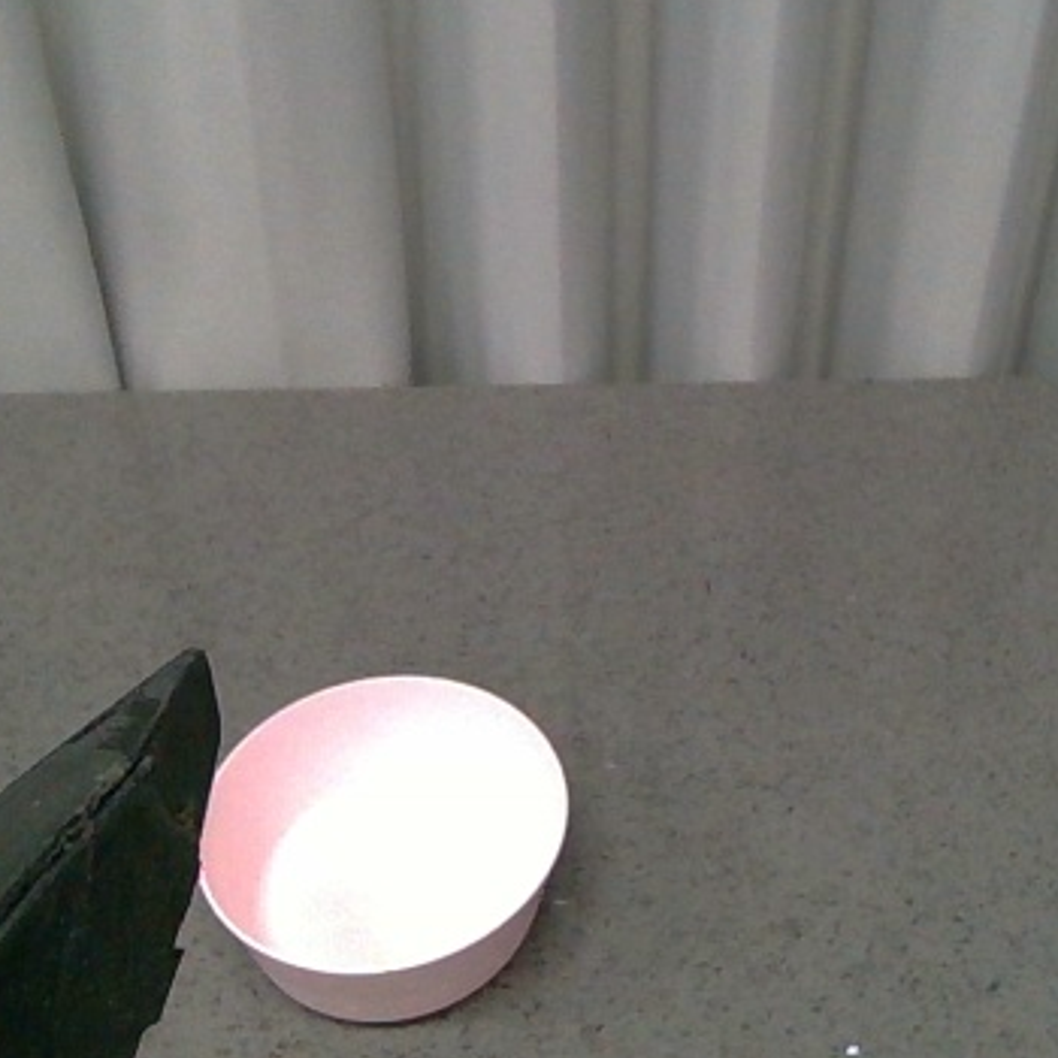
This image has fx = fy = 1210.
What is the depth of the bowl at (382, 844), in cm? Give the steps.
True size ≈ 12.2 cm
Edges: (312, 1011), (442, 679)
Size in the image = √((442 - 312)² + (1011 - 679)²) = 357 px
Distance from the camera = focal length × true size / size in the image = 1210 × 12.2 / 357 = 41.4 cm
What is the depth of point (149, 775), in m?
0.09
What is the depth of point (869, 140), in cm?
71.7
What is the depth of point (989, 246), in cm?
71.7
